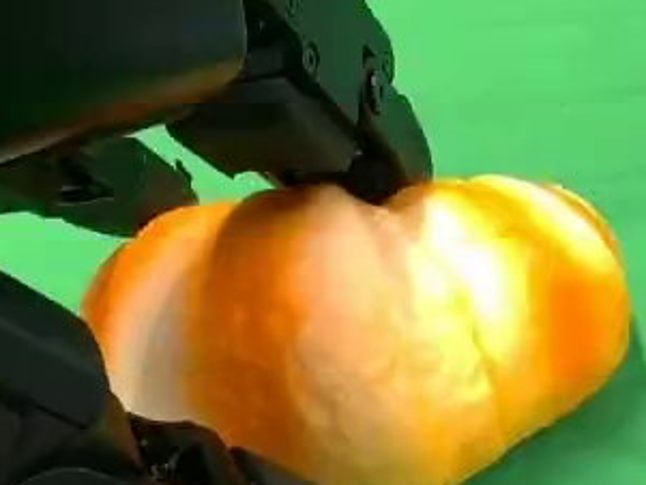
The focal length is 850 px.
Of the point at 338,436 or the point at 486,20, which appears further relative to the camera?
the point at 486,20

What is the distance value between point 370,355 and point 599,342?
4.5cm

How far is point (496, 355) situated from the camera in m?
0.133

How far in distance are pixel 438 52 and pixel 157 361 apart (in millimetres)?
220

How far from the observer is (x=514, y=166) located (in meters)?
0.239

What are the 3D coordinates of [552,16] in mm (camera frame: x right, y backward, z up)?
(85, -329, 84)

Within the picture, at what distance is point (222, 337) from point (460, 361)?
0.037 m

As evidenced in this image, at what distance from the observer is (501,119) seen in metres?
0.266

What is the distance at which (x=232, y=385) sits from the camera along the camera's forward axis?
0.130m

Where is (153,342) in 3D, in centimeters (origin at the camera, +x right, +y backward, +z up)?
(-2.8, -13.8, -1.7)

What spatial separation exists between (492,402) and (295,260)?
38 millimetres

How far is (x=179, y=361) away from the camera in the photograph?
0.443 feet

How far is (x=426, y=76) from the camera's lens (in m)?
0.310

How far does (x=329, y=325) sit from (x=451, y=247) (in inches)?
1.00

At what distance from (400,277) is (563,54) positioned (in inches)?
7.58

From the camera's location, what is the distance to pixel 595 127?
9.73 inches

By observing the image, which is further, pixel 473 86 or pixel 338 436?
pixel 473 86

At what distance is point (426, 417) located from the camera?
5.00 inches

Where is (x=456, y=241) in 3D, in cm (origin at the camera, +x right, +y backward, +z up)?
(2.1, -13.8, 0.0)

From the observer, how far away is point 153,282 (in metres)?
0.141
